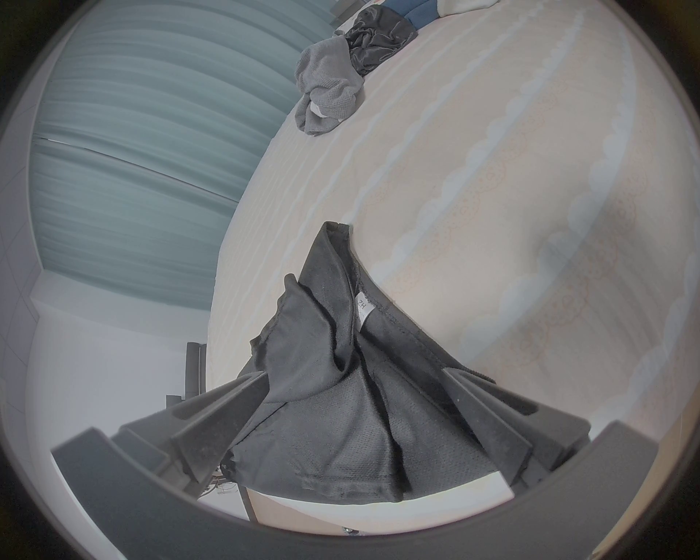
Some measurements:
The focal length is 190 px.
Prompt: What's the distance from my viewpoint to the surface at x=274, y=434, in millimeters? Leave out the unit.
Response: 179

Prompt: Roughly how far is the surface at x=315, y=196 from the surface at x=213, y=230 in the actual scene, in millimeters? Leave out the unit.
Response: 1687

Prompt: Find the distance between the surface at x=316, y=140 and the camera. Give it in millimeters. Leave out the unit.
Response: 314

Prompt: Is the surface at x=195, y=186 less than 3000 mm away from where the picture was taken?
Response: yes

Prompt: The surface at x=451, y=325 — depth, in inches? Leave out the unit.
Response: 3.8

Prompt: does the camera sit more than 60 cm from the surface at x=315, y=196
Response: no

